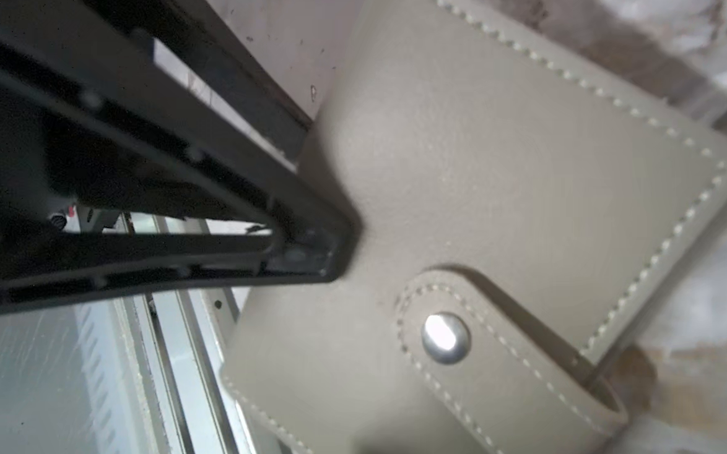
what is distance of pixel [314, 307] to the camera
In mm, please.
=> 101 millimeters
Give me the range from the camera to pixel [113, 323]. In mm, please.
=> 251 millimeters
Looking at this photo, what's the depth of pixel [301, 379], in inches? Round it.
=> 4 inches
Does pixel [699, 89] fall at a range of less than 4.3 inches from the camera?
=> Yes
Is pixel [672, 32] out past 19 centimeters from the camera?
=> No
